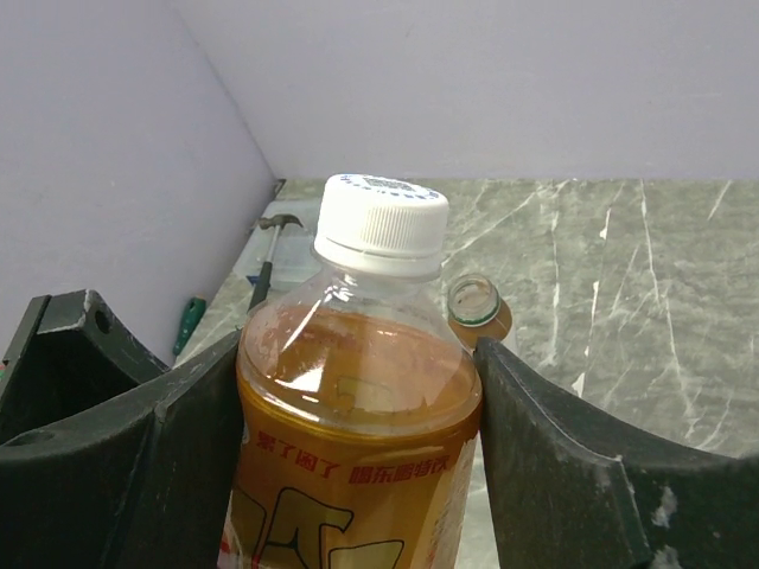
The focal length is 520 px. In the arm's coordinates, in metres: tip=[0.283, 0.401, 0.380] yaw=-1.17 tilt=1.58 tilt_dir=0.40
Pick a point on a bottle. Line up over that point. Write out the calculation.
Bottle: at (357, 376)
Spot straight below the gripper: (363, 346)
Error right in the picture ≈ 0.011 m
Error up in the picture ≈ -0.026 m
Picture right, in the arm's axes = (cos(yaw), sin(yaw)) = (cos(-1.17), sin(-1.17)) = (0.390, -0.921)
Picture up, in the arm's axes = (-sin(yaw), cos(yaw)) = (0.921, 0.390)
Move = error right × picture right + error up × picture up = 0.011 × (0.390, -0.921) + (-0.026) × (0.921, 0.390) = (-0.020, -0.020) m
Goal = tip + move = (0.283, 0.401) + (-0.020, -0.020) = (0.263, 0.381) m
Length of the move = √((-0.020)² + (-0.020)²) = 0.028 m
Lined up before moving (within 0.02 m)? 0.028 ≥ 0.02, so no
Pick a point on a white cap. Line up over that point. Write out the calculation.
White cap: at (382, 218)
Spot straight below the gripper: (363, 346)
Error right in the picture ≈ 0.023 m
Error up in the picture ≈ 0.000 m
Picture right, in the arm's axes = (cos(yaw), sin(yaw)) = (cos(-1.17), sin(-1.17)) = (0.390, -0.921)
Picture up, in the arm's axes = (-sin(yaw), cos(yaw)) = (0.921, 0.390)
Move = error right × picture right + error up × picture up = 0.023 × (0.390, -0.921) + 0.000 × (0.921, 0.390) = (0.009, -0.021) m
Goal = tip + move = (0.283, 0.401) + (0.009, -0.021) = (0.292, 0.380) m
Length of the move = √(0.009² + (-0.021)²) = 0.023 m
Lined up before moving (within 0.02 m)? 0.023 ≥ 0.02, so no
